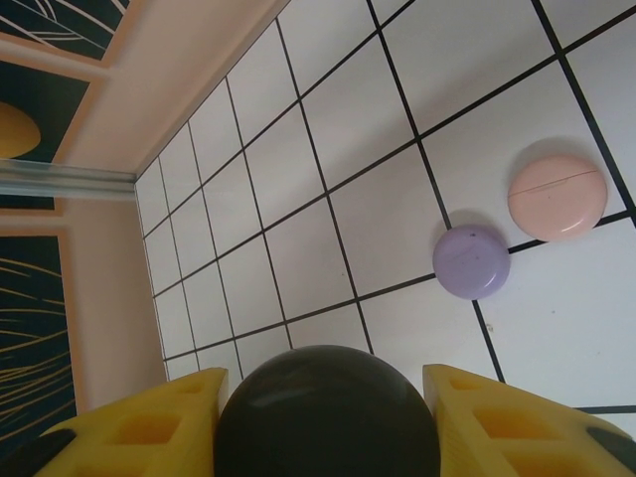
1. Jaw opening for the lilac case at (x=471, y=261) in mm? No need to be exact.
48
2. How far is the lilac case at (x=471, y=261) located from the round black charging case at (x=327, y=413) in mm? No need to be exact.
199
3. Is the pink case at (x=557, y=195) farther from the camera than the lilac case at (x=471, y=261), or is it the other way around?
lilac case
